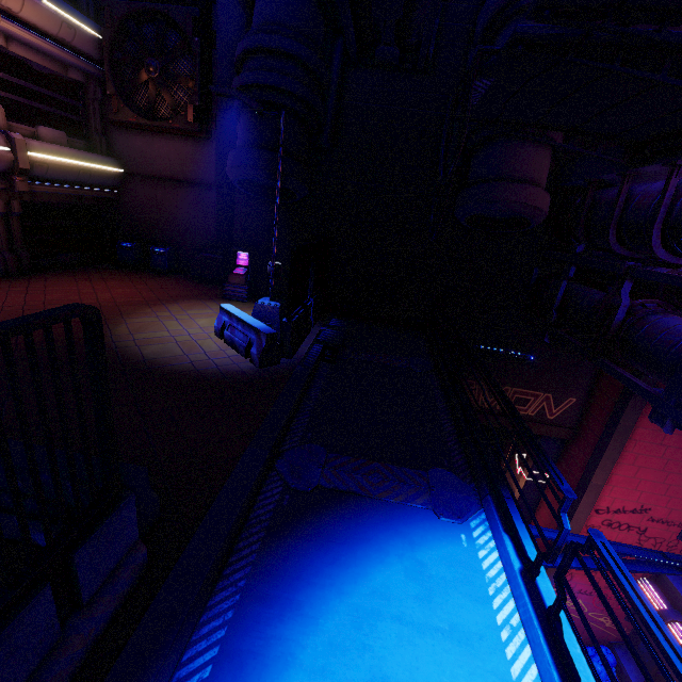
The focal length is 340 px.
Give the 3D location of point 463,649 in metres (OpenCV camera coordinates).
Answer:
(1.19, 3.00, 3.31)

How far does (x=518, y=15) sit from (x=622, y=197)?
5.83m

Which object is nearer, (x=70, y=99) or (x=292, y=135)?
(x=292, y=135)

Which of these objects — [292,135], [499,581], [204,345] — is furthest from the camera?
[292,135]

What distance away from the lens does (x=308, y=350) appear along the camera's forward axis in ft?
31.0

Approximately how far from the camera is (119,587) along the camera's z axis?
10.1 feet

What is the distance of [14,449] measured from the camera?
3.62 m

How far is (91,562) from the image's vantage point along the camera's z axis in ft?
9.07

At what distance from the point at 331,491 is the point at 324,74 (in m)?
11.5

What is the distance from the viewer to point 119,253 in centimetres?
1588

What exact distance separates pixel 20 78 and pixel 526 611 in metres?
19.8

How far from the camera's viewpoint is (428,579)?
12.9 ft

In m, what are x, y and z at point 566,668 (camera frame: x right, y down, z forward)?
(2.06, 3.00, 3.12)

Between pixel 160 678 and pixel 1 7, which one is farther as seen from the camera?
pixel 1 7

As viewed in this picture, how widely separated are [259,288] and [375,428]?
915 centimetres

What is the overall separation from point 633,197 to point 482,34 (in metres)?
6.79

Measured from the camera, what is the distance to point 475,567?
414cm

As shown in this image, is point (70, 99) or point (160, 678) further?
point (70, 99)

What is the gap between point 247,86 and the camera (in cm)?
967

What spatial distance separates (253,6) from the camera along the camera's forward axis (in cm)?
1053

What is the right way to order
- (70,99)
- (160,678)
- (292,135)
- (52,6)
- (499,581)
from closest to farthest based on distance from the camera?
(160,678)
(499,581)
(292,135)
(52,6)
(70,99)

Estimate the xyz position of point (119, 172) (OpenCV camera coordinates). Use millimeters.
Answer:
(-10010, -7646, 15438)

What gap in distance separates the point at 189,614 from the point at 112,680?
0.64 m
